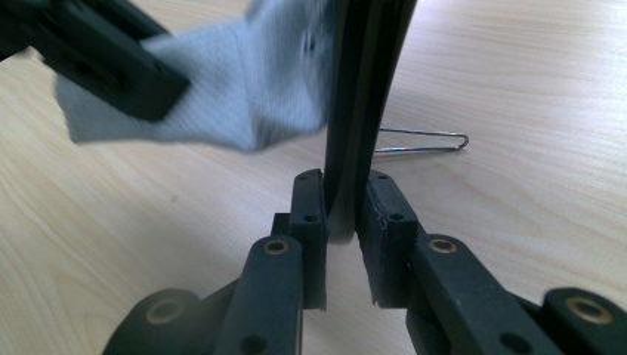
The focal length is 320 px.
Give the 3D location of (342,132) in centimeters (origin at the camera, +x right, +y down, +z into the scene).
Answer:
(0.7, -1.1, 7.7)

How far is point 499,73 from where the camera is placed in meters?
0.24

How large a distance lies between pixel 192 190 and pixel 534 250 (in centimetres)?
20.8

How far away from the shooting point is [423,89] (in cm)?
24.7

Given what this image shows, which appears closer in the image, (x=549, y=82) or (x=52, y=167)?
(x=549, y=82)

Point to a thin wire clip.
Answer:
(422, 141)

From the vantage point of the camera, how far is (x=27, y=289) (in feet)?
0.65

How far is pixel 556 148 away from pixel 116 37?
0.764 ft

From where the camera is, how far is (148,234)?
0.680 feet

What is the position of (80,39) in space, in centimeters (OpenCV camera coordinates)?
(-7.0, -4.2, 9.6)

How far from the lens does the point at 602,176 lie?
179mm

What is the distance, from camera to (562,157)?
19.1cm

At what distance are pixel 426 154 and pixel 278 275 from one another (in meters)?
0.17

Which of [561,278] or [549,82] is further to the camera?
[549,82]

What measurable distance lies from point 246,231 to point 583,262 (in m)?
0.18

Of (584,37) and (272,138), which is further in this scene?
(584,37)

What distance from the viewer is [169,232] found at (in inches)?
8.09

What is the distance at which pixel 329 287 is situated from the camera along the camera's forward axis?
0.17m
